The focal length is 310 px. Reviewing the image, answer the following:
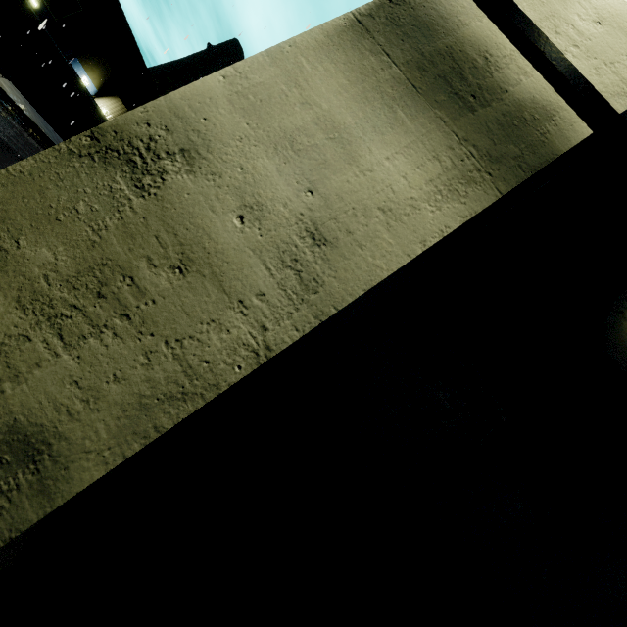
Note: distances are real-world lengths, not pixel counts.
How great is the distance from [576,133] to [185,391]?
5.33ft

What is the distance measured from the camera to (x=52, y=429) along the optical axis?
0.79m

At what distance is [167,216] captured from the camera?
0.94m

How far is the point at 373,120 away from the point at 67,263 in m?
1.06

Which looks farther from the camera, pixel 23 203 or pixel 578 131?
pixel 578 131

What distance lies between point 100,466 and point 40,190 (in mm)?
796

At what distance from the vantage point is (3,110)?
15.9 m

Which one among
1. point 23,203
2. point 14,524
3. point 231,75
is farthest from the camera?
point 231,75

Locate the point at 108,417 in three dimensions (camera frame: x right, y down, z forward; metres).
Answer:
(-0.53, 0.27, 0.81)

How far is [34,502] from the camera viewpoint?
75 cm

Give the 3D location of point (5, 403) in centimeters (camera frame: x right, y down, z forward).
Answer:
(-78, 23, 79)

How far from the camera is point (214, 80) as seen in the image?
3.45ft

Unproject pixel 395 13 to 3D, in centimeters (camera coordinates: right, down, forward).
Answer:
(31, -115, 120)

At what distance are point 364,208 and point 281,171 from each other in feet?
0.96

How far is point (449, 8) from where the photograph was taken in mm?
1237

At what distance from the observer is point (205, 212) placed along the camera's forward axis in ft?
3.12

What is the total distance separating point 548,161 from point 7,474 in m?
1.88

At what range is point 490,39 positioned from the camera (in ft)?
4.02

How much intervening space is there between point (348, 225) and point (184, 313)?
0.56 m

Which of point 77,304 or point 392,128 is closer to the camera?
point 77,304

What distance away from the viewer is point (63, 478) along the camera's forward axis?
30.2 inches

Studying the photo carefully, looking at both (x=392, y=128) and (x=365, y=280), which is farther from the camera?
(x=392, y=128)

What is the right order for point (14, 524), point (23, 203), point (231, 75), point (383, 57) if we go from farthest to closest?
point (383, 57), point (231, 75), point (23, 203), point (14, 524)
